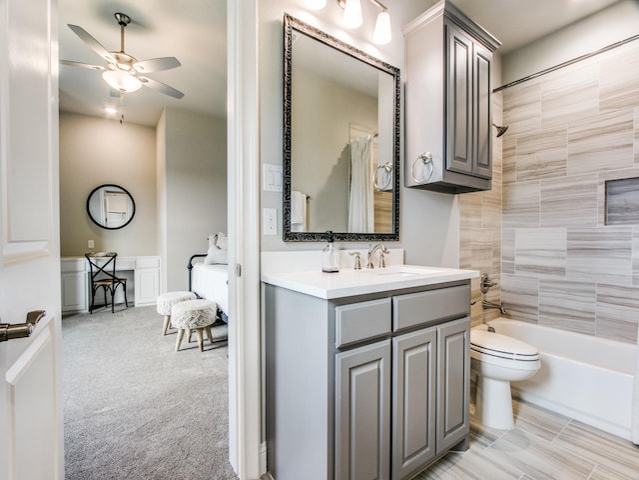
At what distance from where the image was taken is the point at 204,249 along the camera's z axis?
4691 mm

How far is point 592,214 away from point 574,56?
1.27 meters

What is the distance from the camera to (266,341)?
1404 mm

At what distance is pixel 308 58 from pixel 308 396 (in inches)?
63.1

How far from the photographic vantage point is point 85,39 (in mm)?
2227

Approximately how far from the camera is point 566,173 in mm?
2389

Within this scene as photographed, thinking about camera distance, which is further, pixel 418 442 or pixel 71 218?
pixel 71 218

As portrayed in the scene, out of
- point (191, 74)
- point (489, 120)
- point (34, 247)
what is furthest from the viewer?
point (191, 74)

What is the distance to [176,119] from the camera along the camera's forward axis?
4.43m

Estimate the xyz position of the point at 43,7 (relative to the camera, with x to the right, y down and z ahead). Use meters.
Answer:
(-0.73, -0.62, 0.79)

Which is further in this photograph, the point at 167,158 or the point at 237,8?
the point at 167,158

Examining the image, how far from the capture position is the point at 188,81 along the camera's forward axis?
3566mm

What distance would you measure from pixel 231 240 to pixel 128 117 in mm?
4595

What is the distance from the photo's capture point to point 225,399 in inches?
79.5

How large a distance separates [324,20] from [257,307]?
1562 mm

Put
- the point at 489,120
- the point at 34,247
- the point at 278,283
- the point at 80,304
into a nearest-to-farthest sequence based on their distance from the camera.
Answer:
the point at 34,247 < the point at 278,283 < the point at 489,120 < the point at 80,304

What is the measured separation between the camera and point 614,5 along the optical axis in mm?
2129

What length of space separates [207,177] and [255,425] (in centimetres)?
413

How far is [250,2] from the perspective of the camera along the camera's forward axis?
52.4 inches

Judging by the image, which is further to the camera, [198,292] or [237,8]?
[198,292]

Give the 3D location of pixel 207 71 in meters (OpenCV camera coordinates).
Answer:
(-1.27, -1.90, 3.34)

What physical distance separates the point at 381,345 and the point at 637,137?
2449 millimetres

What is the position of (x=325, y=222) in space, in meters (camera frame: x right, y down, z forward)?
(0.04, -0.10, 1.63)
